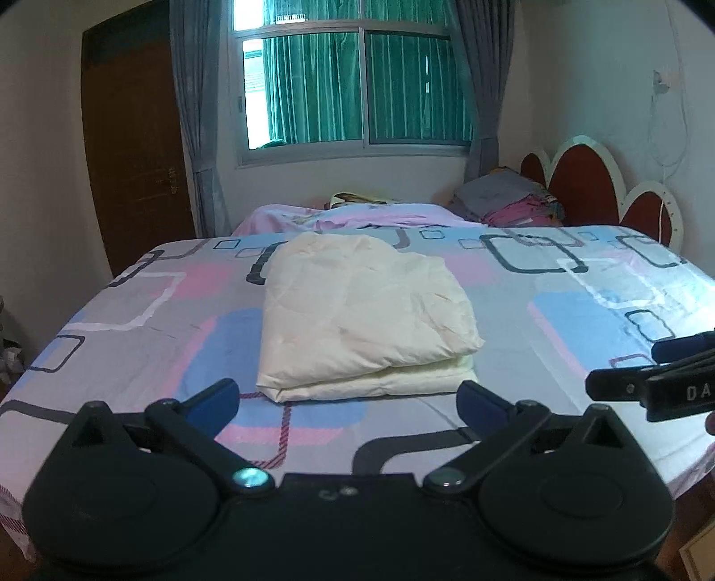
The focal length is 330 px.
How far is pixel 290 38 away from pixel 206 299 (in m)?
2.073

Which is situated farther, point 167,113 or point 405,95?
point 405,95

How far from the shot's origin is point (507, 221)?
162.8 centimetres

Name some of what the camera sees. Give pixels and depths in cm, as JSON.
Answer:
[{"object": "bed", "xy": [581, 312], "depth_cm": 52.4}]

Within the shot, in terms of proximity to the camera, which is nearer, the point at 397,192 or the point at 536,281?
the point at 536,281

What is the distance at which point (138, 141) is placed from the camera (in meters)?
1.735

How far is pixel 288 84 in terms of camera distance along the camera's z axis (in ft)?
6.104

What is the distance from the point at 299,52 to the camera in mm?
1748

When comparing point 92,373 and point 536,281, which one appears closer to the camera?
point 92,373

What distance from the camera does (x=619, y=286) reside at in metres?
0.607

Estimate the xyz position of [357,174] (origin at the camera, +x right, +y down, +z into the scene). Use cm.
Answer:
(3.9, -86.4, 212.9)

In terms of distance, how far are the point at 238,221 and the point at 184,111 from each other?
864 millimetres

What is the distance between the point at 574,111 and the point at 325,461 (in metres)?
2.285

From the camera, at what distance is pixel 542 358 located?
41.9 cm

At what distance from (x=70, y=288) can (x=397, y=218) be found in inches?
88.87

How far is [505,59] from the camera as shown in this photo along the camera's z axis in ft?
5.593

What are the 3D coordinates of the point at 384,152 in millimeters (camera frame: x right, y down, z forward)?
(226, -1015, 2091)

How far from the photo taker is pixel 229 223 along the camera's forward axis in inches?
84.64
